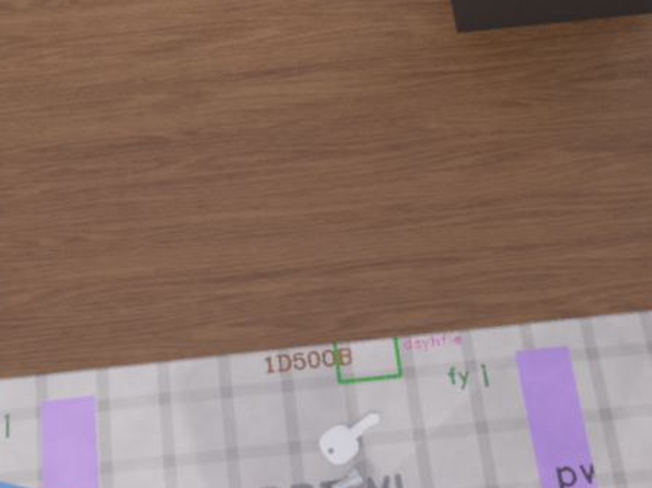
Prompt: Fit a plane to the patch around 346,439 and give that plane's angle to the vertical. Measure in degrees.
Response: 89 degrees.

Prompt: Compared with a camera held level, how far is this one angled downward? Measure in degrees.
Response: 70 degrees.

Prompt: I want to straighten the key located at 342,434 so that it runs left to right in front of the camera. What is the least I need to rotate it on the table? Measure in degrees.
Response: 37 degrees.

